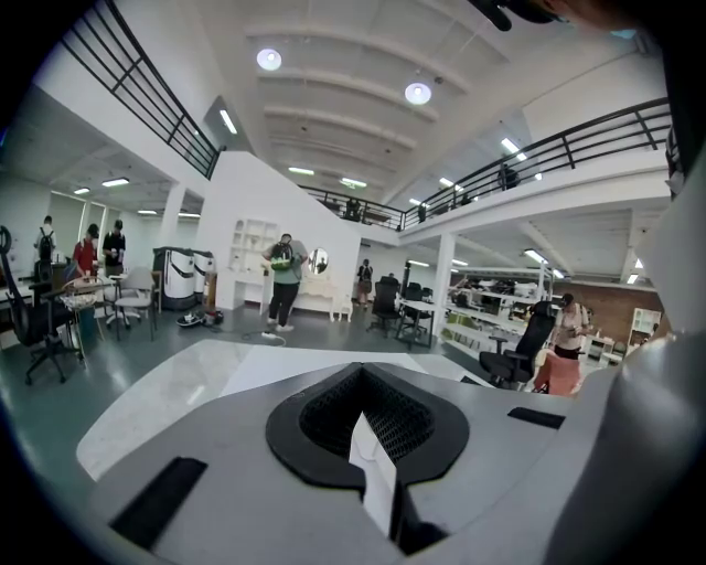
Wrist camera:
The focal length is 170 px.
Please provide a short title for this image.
Wide-Angle View of a Two-Level Workspace
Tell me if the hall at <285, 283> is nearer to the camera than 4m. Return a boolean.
True
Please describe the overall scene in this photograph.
The photograph shows a spacious indoor workspace with white walls, a high ceiling and an upper level bordered by dark railings. Several people are standing about the room among desks, office chairs and shelving. Part of a grey and black device fills the foreground of the wide-angle view.
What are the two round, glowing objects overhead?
They are ceiling lights.
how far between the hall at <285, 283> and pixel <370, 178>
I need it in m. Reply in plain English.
It comes to 6.59m.
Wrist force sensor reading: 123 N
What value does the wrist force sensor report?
123 N
